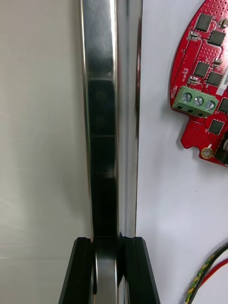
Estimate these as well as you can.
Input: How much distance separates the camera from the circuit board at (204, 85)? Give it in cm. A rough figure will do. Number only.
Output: 9
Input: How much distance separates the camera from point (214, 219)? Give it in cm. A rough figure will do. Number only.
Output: 12
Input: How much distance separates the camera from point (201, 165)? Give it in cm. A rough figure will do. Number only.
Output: 11
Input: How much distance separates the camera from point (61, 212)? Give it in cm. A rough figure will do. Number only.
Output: 11
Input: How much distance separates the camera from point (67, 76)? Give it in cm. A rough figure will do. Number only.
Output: 9
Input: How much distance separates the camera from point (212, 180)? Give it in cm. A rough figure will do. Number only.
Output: 11
